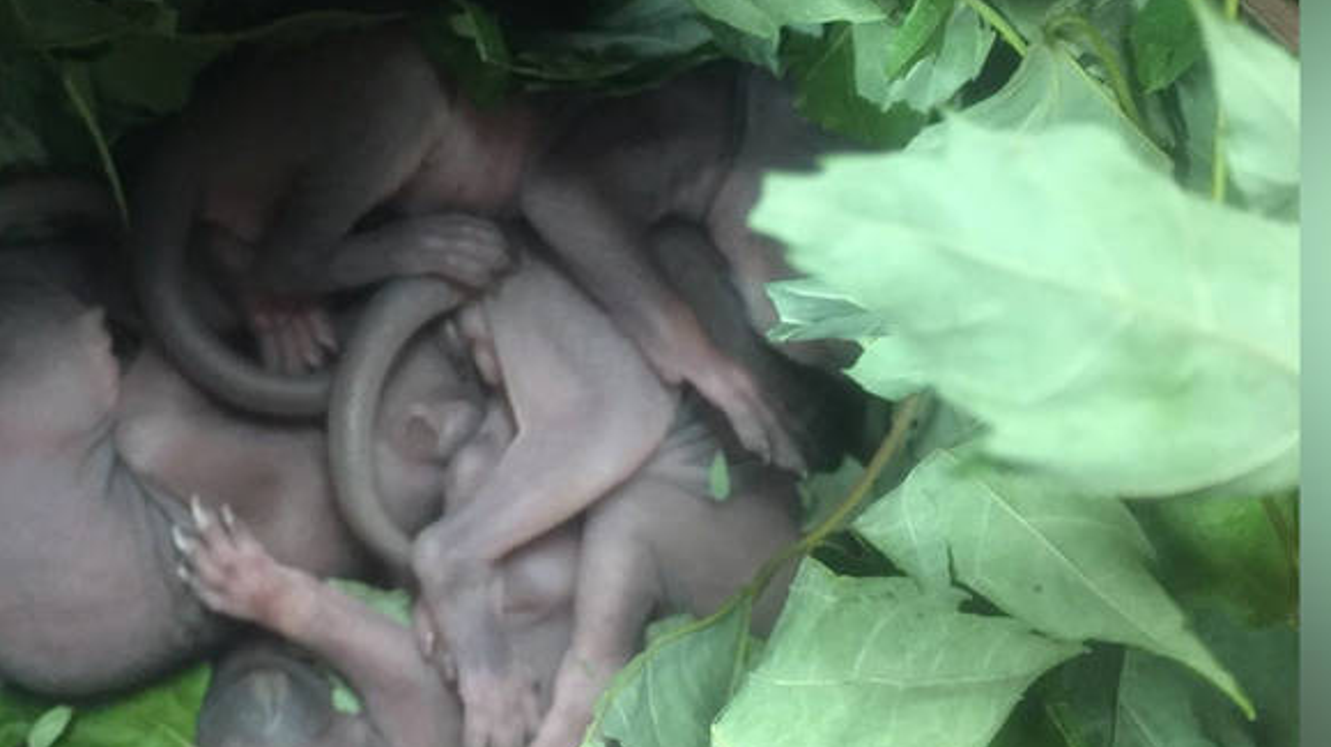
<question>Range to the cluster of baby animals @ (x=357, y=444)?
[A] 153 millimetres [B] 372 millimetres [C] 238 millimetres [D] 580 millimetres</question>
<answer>[B] 372 millimetres</answer>
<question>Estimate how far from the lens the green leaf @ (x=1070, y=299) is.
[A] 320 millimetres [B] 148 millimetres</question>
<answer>[A] 320 millimetres</answer>
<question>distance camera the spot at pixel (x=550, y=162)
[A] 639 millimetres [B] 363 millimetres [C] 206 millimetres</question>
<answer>[B] 363 millimetres</answer>
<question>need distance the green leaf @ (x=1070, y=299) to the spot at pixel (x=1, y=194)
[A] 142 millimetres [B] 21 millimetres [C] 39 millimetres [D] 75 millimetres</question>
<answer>[A] 142 millimetres</answer>
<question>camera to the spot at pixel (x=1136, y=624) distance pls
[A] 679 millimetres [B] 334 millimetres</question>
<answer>[B] 334 millimetres</answer>
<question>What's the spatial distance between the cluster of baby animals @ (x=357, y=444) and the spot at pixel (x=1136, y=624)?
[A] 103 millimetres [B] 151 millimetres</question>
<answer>[A] 103 millimetres</answer>
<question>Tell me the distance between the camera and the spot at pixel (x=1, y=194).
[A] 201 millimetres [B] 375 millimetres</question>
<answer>[B] 375 millimetres</answer>
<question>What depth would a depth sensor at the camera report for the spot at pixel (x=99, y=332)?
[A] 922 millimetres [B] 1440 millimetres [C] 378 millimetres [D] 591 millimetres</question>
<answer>[C] 378 millimetres</answer>
